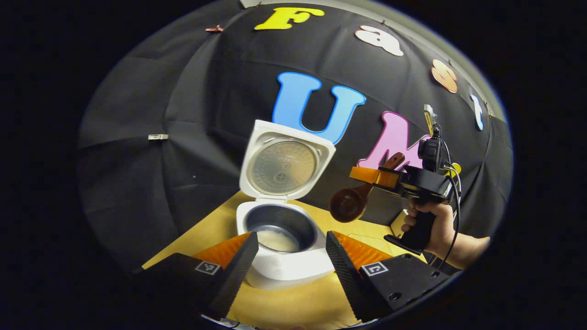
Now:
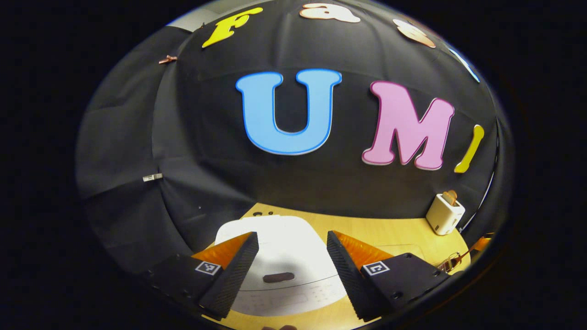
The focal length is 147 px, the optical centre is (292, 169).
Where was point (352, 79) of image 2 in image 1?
[372, 104]
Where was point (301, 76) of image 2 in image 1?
[336, 90]
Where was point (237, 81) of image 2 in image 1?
[281, 73]
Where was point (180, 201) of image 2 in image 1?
[177, 166]
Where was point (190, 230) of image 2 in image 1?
[177, 198]
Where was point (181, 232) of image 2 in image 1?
[167, 198]
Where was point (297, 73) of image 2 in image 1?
[334, 86]
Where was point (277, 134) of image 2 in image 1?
[299, 128]
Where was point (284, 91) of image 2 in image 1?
[317, 96]
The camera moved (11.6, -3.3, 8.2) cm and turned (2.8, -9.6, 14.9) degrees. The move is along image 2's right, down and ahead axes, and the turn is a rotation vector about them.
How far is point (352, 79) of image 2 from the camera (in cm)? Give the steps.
Same point in image 1: (372, 104)
Lens distortion: too large to triangulate
Depth by eye: about 32.0 cm
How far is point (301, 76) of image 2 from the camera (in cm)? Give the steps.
Same point in image 1: (336, 90)
Lens distortion: too large to triangulate
Depth by eye: about 34.9 cm
